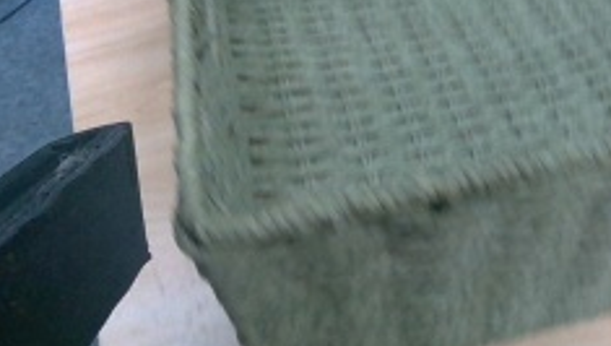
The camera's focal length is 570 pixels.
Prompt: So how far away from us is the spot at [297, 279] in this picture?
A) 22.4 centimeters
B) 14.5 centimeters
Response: B)

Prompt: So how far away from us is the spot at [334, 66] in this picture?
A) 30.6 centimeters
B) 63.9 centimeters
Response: A)

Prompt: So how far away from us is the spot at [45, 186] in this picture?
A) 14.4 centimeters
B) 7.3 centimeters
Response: B)

